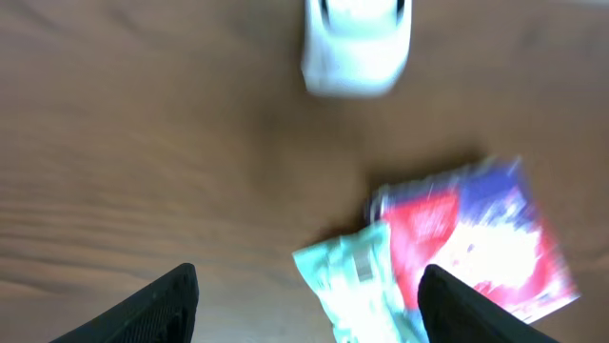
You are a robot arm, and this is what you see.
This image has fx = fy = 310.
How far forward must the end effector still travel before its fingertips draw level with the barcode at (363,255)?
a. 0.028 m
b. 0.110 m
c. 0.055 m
b

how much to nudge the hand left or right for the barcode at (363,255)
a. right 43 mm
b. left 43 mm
a

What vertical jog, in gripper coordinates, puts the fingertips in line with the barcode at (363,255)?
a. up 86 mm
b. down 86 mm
b

